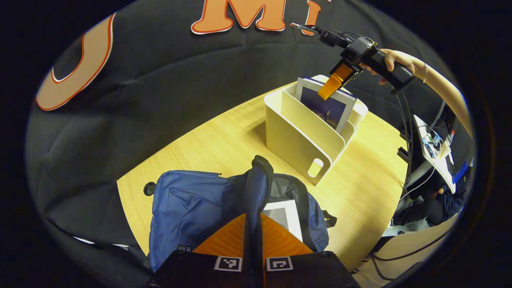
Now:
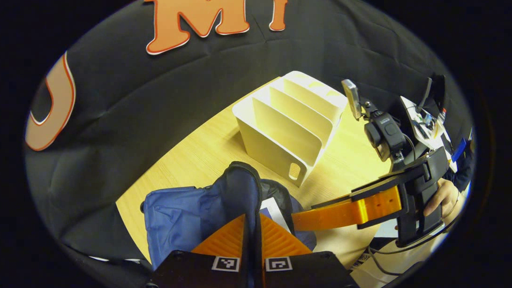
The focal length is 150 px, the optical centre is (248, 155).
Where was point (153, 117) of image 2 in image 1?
[178, 96]
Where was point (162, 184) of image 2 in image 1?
[173, 166]
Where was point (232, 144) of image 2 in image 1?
[252, 135]
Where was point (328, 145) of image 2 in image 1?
[346, 148]
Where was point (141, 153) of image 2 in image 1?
[157, 132]
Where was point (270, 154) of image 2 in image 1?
[294, 147]
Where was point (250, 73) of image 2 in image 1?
[277, 71]
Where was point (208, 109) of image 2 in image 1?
[232, 99]
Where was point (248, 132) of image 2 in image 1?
[275, 123]
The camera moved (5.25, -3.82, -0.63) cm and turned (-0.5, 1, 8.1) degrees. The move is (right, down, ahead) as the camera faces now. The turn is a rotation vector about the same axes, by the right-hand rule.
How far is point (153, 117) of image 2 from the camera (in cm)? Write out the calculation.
In image 1: (178, 96)
Lens distortion: too large to triangulate
Depth ~ 37.9 cm
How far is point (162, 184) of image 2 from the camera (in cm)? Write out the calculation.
In image 1: (173, 166)
Lens distortion: too large to triangulate
Depth ~ 46.7 cm
